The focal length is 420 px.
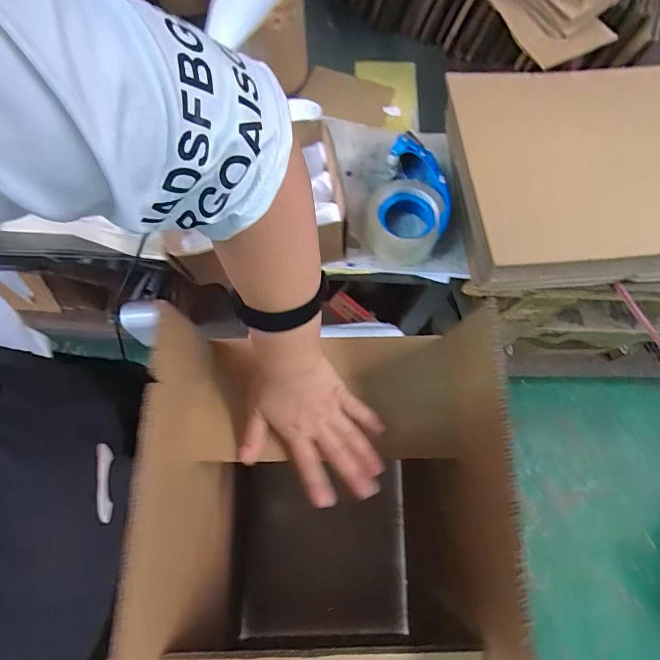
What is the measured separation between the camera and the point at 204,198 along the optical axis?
0.229 meters

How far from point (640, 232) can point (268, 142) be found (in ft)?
1.976

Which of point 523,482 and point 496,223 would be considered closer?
point 496,223

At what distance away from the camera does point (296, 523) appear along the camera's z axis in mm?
701

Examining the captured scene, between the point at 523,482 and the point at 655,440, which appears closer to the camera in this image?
the point at 523,482

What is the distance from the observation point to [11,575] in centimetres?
24.0

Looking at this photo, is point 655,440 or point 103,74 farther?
point 655,440

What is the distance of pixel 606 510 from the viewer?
4.018 feet

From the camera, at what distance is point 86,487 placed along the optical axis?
0.273m

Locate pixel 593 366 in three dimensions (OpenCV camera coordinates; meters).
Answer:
(0.681, 0.095, 1.092)

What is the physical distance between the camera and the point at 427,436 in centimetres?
42.6

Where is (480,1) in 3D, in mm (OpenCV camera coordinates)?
(206, -448, 575)

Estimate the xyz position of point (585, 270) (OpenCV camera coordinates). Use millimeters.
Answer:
(295, -69, 487)

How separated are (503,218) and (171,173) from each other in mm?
494

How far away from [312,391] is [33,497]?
0.226 metres

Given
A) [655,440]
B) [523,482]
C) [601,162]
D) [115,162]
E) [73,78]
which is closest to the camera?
[73,78]

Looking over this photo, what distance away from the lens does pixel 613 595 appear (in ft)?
4.103

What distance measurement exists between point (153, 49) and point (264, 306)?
0.175 metres

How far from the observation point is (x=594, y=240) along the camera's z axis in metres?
0.609

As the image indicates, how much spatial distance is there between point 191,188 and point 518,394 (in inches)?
51.03

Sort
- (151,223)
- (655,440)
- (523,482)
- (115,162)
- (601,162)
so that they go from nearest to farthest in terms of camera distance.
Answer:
(115,162), (151,223), (601,162), (523,482), (655,440)

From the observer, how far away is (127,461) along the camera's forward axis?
31.3 centimetres

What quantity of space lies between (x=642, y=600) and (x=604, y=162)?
4.357 feet
